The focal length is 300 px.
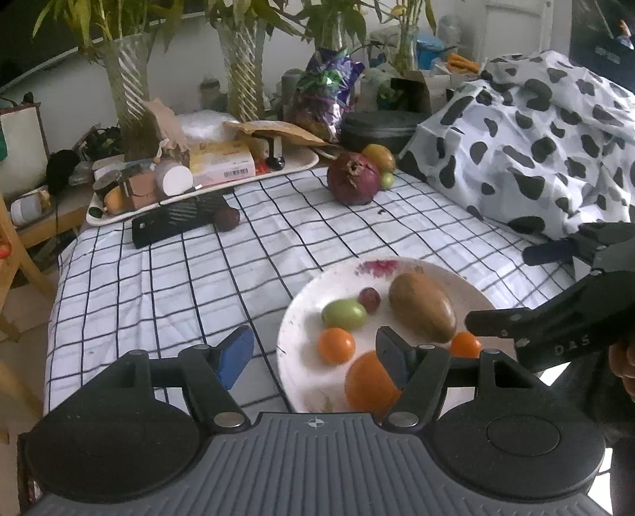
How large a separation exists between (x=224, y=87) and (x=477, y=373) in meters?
1.02

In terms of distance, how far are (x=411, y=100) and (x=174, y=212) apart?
0.61 m

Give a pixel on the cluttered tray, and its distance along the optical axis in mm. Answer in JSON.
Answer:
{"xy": [302, 165], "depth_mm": 510}

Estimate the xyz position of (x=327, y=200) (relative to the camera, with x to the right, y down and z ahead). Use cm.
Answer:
(1.8, -9.5, 43.3)

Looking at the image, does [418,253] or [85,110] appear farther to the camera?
[85,110]

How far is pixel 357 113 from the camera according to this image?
560 mm

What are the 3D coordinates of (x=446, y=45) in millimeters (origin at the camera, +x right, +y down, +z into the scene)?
(571, -951, 927)

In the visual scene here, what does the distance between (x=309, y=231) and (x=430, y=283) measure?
178mm

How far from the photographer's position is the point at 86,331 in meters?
0.24

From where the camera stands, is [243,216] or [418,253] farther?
[243,216]

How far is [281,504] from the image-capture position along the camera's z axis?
0.123ft

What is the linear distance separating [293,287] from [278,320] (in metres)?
0.04

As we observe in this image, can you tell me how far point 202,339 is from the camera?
0.25 m

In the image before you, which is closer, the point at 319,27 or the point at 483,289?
the point at 483,289

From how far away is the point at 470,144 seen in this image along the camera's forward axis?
0.45 m

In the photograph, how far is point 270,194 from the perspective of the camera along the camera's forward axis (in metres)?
0.45

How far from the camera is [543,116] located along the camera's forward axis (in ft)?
1.47

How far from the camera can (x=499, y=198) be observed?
40.1 centimetres
